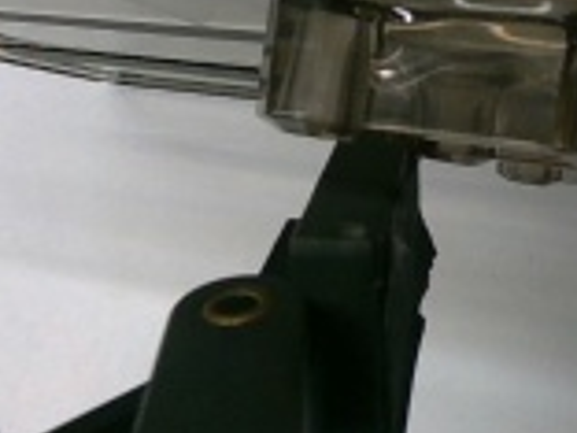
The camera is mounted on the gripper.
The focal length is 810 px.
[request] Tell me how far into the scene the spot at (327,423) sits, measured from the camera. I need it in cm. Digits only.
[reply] 7.6
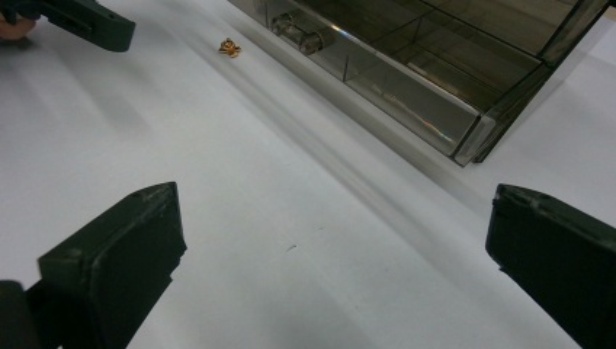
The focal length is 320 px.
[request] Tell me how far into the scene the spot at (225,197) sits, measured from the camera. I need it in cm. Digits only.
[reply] 17.7
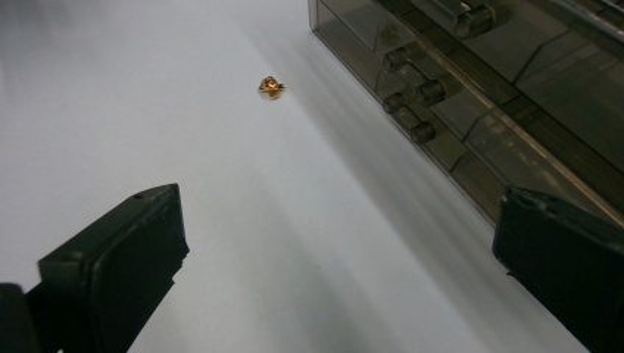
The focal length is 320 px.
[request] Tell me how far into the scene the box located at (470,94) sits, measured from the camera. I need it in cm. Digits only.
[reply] 13.8
